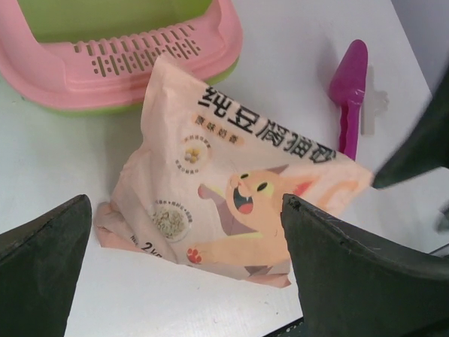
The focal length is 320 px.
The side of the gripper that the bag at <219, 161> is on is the right.
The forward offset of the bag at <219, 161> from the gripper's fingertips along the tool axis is 11.0 cm.
